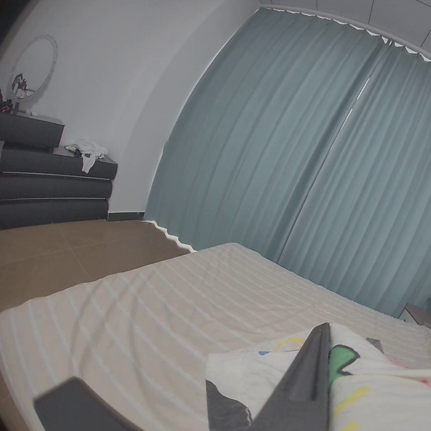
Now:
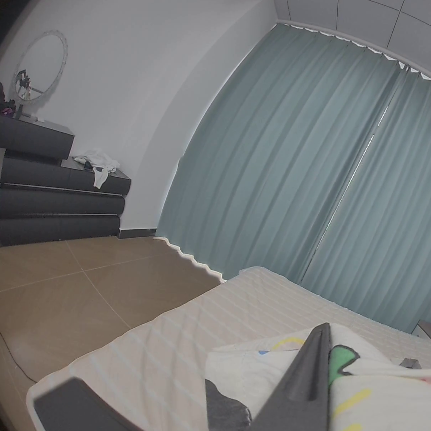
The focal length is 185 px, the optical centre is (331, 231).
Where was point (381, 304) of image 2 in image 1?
[365, 284]
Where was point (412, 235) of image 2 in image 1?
[395, 211]
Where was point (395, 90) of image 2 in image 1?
[376, 64]
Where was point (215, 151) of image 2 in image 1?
[197, 133]
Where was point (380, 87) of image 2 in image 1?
[361, 61]
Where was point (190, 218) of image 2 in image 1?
[175, 199]
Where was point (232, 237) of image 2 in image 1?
[212, 216]
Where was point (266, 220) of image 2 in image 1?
[244, 198]
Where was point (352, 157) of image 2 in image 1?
[330, 131]
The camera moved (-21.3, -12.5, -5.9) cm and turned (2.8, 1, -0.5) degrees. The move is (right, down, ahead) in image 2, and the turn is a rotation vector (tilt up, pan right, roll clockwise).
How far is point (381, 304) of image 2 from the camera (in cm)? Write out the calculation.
In image 1: (365, 284)
Lens distortion: too large to triangulate
Estimated depth ≈ 163.4 cm
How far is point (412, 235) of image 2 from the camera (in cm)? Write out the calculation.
In image 1: (395, 211)
Lens distortion: too large to triangulate
Estimated depth ≈ 161.1 cm
